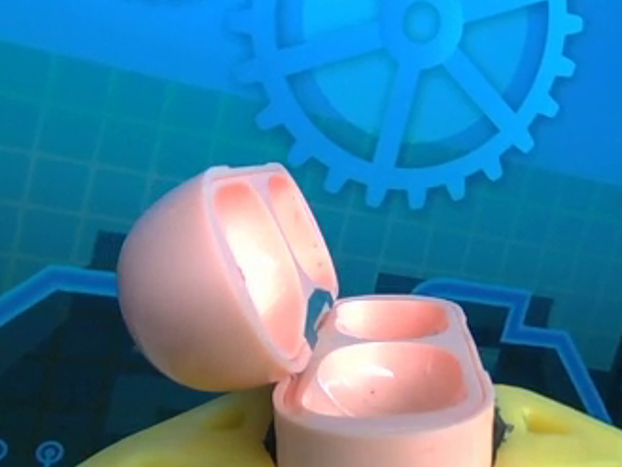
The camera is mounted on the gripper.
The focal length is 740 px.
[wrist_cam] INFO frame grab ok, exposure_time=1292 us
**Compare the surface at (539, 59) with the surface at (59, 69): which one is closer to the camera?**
It's the surface at (59, 69).

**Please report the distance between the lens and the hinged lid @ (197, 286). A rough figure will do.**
Around 6 cm.

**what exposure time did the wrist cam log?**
1292 us

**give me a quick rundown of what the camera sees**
A glossy pale pink case sits open in the foreground, with its rounded lid tipped to the left and hollow compartments visible inside. Yellow gripper parts show along the bottom edge. Behind it is a blue and teal backdrop with a gear graphic, grid lines and circuit-like traces.

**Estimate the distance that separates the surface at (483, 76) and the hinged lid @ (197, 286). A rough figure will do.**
Just about 54 cm.

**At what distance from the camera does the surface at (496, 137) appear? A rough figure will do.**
Close to 59 cm.

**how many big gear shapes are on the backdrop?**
There is one big gear shape on the backdrop.

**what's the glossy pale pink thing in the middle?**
It's a small open case with a rounded lid, and it looks like an earbud case.

